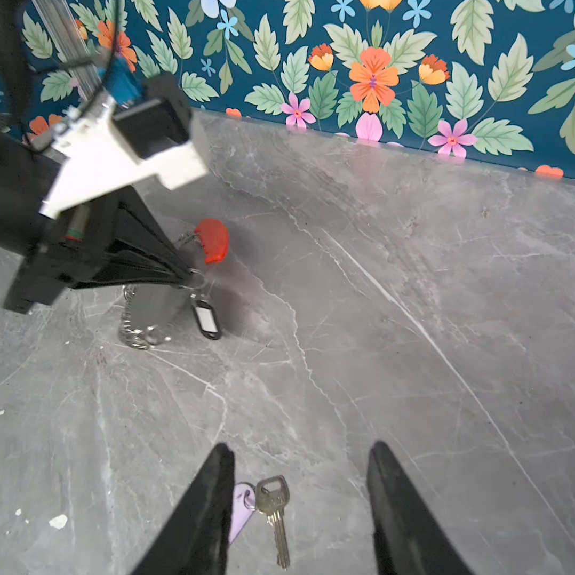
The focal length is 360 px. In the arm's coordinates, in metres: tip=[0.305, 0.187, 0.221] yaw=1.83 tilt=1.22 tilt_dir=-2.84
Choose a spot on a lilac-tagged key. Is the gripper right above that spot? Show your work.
Lilac-tagged key: pixel (246, 504)
Going straight down, the gripper lands at: (326, 553)
Offset right in the image: about -0.057 m
Offset up in the image: about 0.027 m
Image right, in the arm's axes = (cos(yaw), sin(yaw)) = (cos(1.83), sin(1.83)) = (-0.256, 0.967)
Image up, in the arm's axes = (-sin(yaw), cos(yaw)) = (-0.967, -0.256)
Move = offset right * image right + offset up * image up = -0.057 * (-0.256, 0.967) + 0.027 * (-0.967, -0.256) = (-0.012, -0.062) m
Goal = tip + move = (0.305, 0.187) + (-0.012, -0.062) = (0.293, 0.125) m
Length of the move = sqrt((-0.012)^2 + (-0.062)^2) = 0.063 m
Lined up (within 0.02 m)? 0.063 >= 0.02, so no
